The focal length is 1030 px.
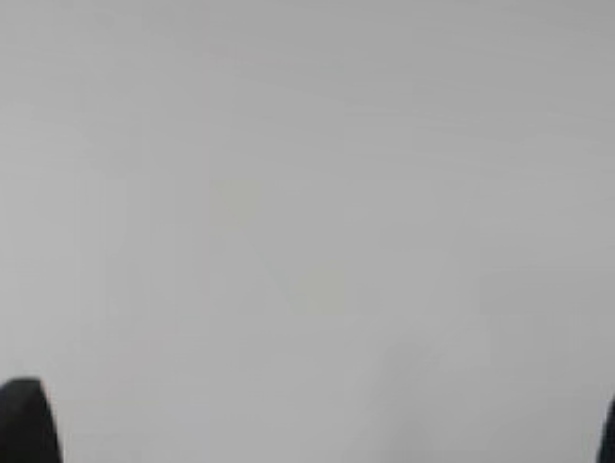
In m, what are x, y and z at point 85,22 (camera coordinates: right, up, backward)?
(-0.073, 0.069, -0.348)

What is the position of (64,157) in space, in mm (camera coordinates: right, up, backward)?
(-79, 24, -344)

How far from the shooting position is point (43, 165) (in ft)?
1.127

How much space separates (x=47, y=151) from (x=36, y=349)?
0.065 metres

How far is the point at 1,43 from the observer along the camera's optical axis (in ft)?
1.135

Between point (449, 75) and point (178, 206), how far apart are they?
0.334ft

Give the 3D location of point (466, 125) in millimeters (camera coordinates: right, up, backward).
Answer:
(54, 36, -352)

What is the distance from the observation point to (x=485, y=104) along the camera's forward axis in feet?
1.157

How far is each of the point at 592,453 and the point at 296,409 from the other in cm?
10.0

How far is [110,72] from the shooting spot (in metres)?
0.347

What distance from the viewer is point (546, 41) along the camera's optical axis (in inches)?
14.00

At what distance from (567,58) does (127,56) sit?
5.88 inches

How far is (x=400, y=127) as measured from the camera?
0.351 meters

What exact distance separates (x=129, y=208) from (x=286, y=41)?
0.077 meters

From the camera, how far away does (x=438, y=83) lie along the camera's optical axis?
13.88 inches

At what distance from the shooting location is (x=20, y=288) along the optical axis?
34.0cm

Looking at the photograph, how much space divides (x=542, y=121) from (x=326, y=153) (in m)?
0.075

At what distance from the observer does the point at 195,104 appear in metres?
0.348
